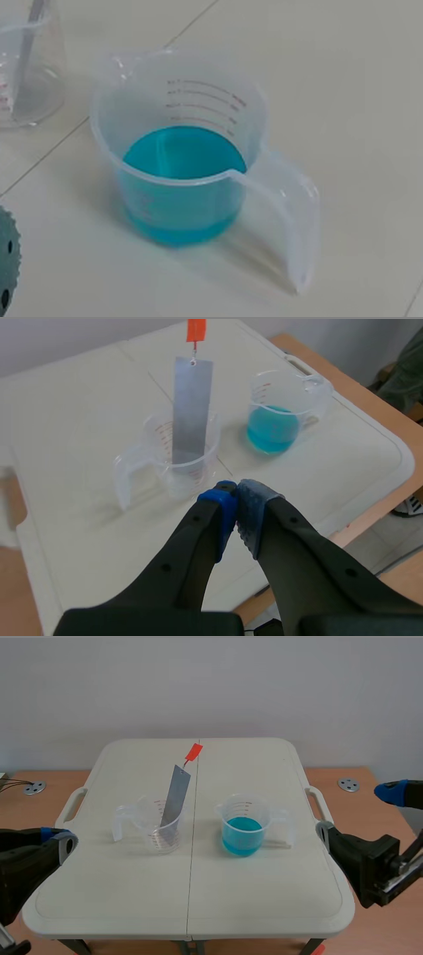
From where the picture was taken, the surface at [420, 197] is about 0.382 metres away.
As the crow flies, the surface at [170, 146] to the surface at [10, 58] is 0.107 metres.
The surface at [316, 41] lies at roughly 0.475 metres from the camera.
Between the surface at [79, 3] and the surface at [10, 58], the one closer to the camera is the surface at [10, 58].
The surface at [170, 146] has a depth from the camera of 0.367 metres.
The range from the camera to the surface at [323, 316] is 0.326 metres.
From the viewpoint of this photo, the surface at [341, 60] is 0.463 metres away.
